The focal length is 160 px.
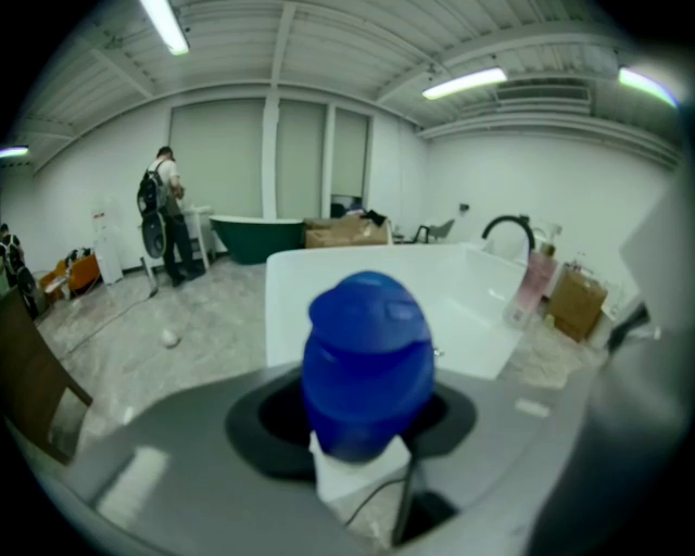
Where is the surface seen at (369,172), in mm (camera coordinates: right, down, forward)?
(407, -2017, 2776)

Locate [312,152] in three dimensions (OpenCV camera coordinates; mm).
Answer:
(-616, -2156, 2369)

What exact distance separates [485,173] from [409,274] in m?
3.072

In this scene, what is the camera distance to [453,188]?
2.798 m

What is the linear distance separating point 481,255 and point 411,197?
283.1cm

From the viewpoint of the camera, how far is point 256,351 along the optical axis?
849mm

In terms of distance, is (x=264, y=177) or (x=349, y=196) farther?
(x=349, y=196)

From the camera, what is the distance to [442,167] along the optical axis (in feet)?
9.474

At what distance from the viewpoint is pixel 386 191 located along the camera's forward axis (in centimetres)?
305.2

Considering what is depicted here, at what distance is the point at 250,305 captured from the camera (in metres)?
1.239

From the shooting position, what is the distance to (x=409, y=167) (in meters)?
3.039

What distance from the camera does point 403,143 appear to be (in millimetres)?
2767

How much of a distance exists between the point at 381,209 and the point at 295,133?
2115mm

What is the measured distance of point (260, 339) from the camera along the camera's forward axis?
937 mm

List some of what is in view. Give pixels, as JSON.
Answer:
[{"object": "blue-capped bottle", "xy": [367, 365]}]

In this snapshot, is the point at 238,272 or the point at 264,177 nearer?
the point at 238,272

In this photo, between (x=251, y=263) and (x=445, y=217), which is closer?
(x=251, y=263)

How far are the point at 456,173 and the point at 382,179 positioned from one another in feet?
5.133
